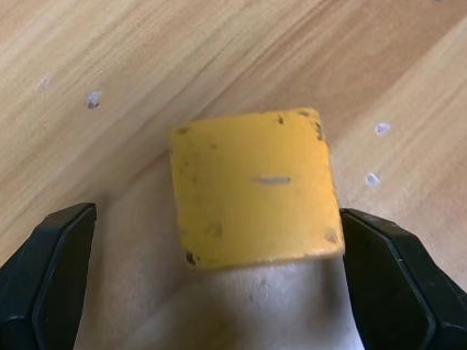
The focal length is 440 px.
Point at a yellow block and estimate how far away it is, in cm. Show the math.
Pixel: (256, 199)
Opposite edges: (176, 198), (332, 179)
Apparent size = sqrt((332 - 176)^2 + (198 - 179)^2) = 157 px
Actual size ≈ 3.8 cm
Depth = focal length * actual size / apparent size = 440 * 3.8 / 157 = 10.6 cm
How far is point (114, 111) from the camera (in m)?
0.159
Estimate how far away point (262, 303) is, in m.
0.143
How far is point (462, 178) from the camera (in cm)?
14.4
